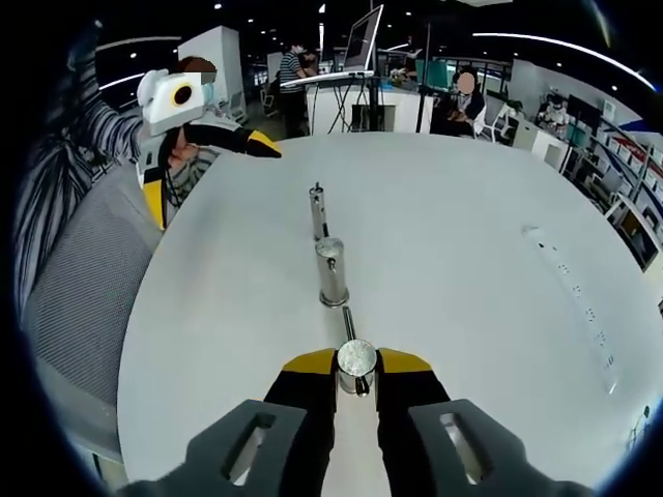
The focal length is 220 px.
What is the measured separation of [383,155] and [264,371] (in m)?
0.431

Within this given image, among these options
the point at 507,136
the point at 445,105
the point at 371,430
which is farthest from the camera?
the point at 507,136

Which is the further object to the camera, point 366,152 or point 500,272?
point 366,152

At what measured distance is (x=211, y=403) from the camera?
0.410 ft

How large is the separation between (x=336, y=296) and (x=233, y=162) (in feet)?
1.487

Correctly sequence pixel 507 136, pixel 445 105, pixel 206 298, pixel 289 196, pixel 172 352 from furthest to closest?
1. pixel 507 136
2. pixel 445 105
3. pixel 289 196
4. pixel 206 298
5. pixel 172 352

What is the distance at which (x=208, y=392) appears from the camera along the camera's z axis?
131mm

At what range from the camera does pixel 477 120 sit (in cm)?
165.5

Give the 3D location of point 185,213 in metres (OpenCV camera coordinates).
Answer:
(-0.282, -0.072, 0.312)

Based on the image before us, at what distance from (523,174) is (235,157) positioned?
768mm

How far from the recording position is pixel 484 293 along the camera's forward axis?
0.632 feet

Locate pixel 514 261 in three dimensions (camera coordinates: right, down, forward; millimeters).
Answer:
(216, 9, 220)

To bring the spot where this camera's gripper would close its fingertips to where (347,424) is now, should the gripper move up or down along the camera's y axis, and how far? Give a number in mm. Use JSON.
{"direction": "down", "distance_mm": 59}

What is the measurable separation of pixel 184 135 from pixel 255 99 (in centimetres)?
464.9

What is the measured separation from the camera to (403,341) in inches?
6.57

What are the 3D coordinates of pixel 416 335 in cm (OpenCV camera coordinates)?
(6.0, 6.8, 16.9)

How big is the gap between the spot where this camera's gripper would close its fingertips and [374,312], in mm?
66

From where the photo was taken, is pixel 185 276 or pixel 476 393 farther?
pixel 185 276

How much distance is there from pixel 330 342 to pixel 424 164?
38.4 centimetres

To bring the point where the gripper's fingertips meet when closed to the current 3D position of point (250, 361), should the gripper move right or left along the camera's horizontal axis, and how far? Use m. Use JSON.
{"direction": "left", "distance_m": 0.082}

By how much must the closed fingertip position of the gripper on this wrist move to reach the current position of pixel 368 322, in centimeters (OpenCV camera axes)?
(1.6, -0.4, 5.5)

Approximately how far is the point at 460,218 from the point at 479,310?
0.475 ft

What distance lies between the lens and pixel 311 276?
215 millimetres

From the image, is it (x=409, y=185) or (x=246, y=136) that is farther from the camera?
(x=409, y=185)

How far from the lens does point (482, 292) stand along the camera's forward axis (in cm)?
19.4

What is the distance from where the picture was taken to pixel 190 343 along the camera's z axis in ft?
0.527

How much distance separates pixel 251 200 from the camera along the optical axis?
0.318 meters
